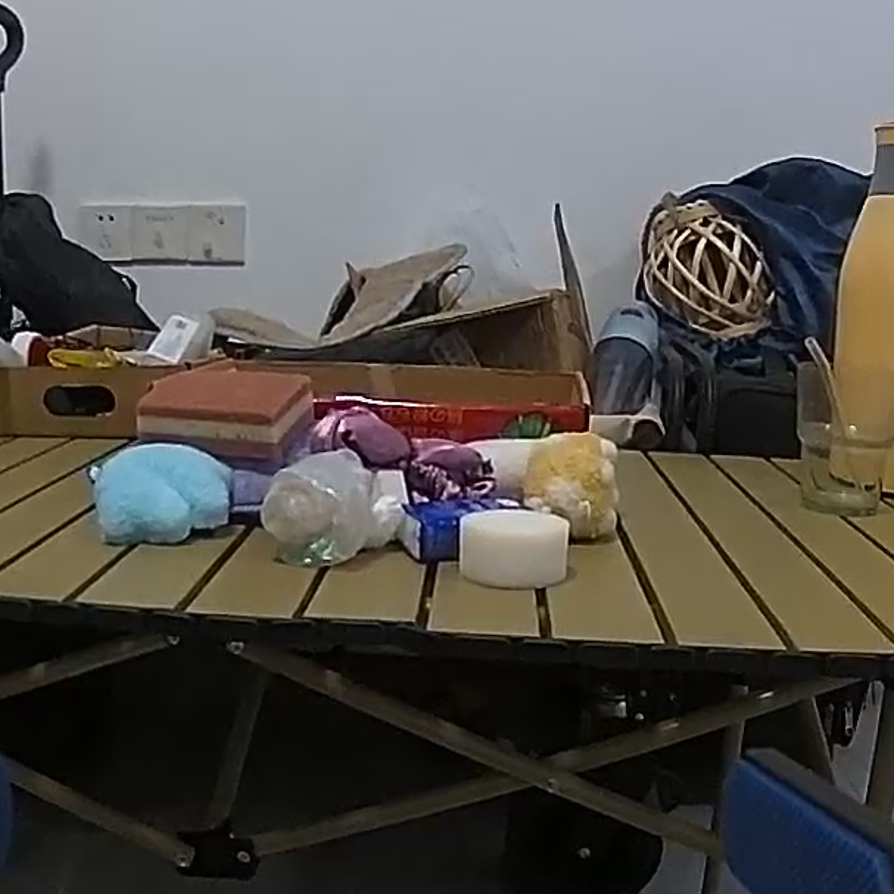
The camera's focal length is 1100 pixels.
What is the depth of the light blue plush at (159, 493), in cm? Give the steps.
Physical span ~ 8.2 cm
Endpoints: (94, 493), (230, 493)
Apparent span = 230 - 94 = 136 px
Depth = focal length * physical span / apparent span = 1100 * 8.2 / 136 = 66.3 cm
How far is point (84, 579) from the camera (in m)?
0.577
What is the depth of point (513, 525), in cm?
59.1
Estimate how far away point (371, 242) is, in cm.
155.7
